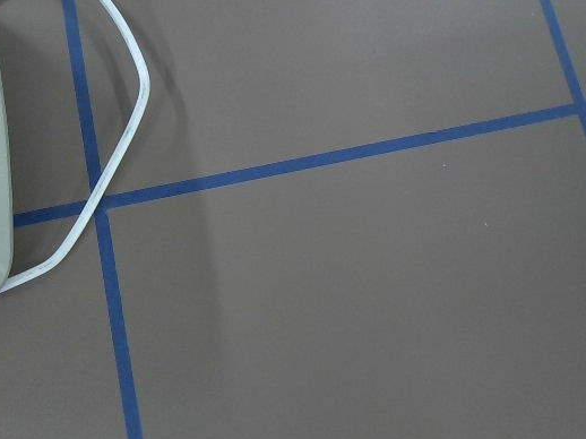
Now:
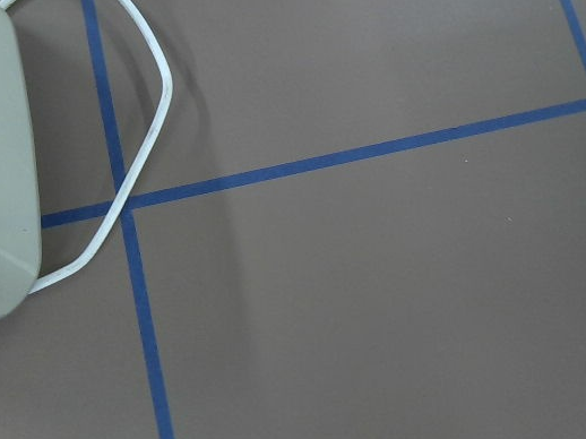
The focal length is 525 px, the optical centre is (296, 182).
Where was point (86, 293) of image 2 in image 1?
[59, 293]
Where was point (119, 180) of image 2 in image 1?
[94, 179]
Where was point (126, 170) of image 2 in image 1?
[101, 169]
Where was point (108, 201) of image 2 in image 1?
[82, 201]
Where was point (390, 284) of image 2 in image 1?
[366, 288]
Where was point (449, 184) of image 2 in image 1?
[427, 189]
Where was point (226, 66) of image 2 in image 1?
[206, 66]
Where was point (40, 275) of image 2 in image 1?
[11, 274]
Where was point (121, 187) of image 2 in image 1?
[96, 186]
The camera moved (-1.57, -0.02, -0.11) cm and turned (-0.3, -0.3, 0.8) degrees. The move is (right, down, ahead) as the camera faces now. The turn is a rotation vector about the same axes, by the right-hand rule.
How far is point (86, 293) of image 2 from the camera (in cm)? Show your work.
Match in image 1: (59, 293)
Lens distortion: small
Corrected for the turn = (59, 293) rotated by (0.3, 0.3, -0.8) degrees = (64, 293)
Shift in x = 64 - 86 = -22 px
Pixels from centre = 64 - 296 = -232 px
Depth = (focal length · move right - pixels from centre · move ahead) / shift = (525 · (-1.57) - (-232) · (-0.11)) / (-22) = (-824.25 - 25.52) / (-22) = -849.77 / (-22) = 38.6 cm
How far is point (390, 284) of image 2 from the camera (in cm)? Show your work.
Match in image 1: (366, 288)
Lens distortion: small
Corrected for the turn = (366, 288) rotated by (0.3, 0.3, -0.8) degrees = (370, 284)
Shift in x = 370 - 390 = -20 px
Pixels from centre = 370 - 296 = 74 px
Depth = (focal length · move right - pixels from centre · move ahead) / shift = (525 · (-1.57) - 74 · (-0.11)) / (-20) = (-824.25 - (-8.14)) / (-20) = -816.11 / (-20) = 40.8 cm
